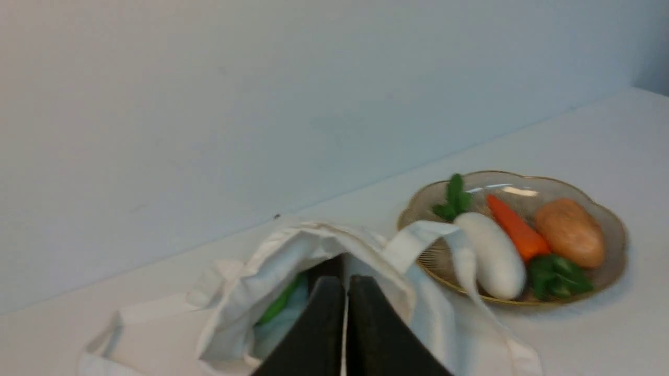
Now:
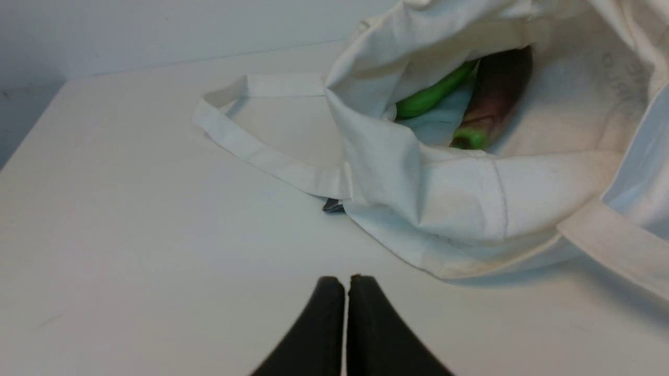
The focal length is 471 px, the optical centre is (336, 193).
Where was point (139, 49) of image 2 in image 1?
[7, 299]
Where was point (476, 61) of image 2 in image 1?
[304, 271]
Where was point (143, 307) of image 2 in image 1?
out of view
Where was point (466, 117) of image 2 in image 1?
hidden
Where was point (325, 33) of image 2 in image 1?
[183, 243]
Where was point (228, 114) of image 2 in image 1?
[106, 351]
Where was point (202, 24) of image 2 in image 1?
[67, 265]
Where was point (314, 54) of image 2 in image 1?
[176, 264]
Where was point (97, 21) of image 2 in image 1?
out of view
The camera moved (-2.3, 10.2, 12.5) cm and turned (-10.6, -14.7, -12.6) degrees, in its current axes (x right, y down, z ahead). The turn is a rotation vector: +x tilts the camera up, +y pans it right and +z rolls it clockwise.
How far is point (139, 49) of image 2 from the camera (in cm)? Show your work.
Same point in image 1: (7, 299)
Lens distortion: small
Without the rotation = (7, 299) rotated by (10.6, 14.7, 12.6) degrees = (160, 151)
Shift in y = 151 − 49 = 102 px
Pixels from centre = 151 − 193 = -42 px
Depth = (focal length × move down − pixels from centre × move ahead) / shift = (471 × 10.2 − (-42) × 12.5) / 102 = (4804.2 − (-525)) / 102 = 5329.2 / 102 = 52.2 cm
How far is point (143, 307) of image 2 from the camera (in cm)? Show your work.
Same point in image 1: out of view, so can't triangulate
Depth by eye ≈ 28.8 cm
